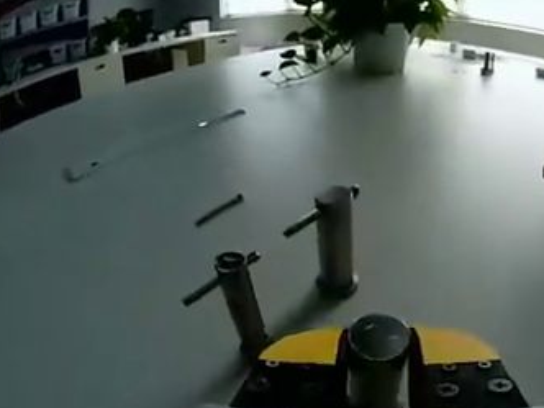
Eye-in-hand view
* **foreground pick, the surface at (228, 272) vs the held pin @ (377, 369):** the held pin @ (377, 369)
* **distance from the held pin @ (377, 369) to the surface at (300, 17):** 346.0 centimetres
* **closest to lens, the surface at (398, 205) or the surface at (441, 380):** the surface at (441, 380)
